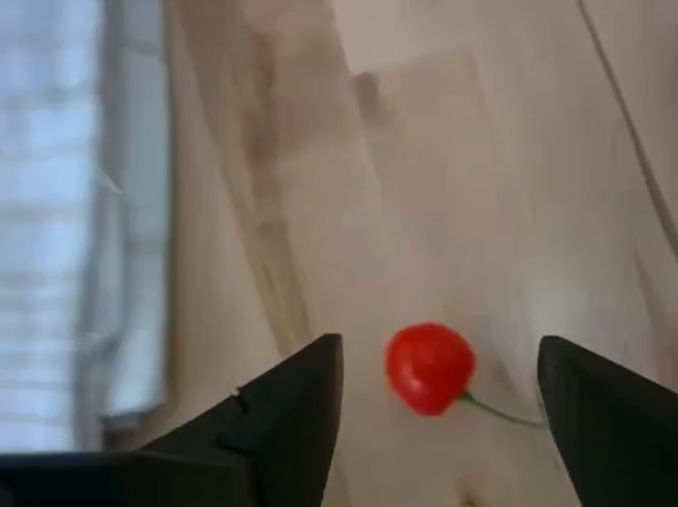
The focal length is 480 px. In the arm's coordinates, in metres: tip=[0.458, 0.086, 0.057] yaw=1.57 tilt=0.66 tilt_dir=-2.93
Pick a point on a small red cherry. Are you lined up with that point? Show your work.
Small red cherry: at (429, 368)
Spot straight below the gripper: (449, 364)
Offset right in the picture ≈ -0.005 m
Offset up in the picture ≈ -0.001 m
Picture right, in the arm's axes = (cos(yaw), sin(yaw)) = (cos(1.57), sin(1.57)) = (0.001, 1.000)
Picture up, in the arm's axes = (-sin(yaw), cos(yaw)) = (-1.000, 0.001)
Move = offset right * picture right + offset up * picture up = -0.005 * (0.001, 1.000) + (-0.001) * (-1.000, 0.001) = (0.001, -0.005) m
Goal = tip + move = (0.458, 0.086) + (0.001, -0.005) = (0.459, 0.081) m
Distance to move = sqrt(0.001^2 + (-0.005)^2) = 0.005 m
Lined up (within 0.02 m)? 0.005 < 0.02, so yes
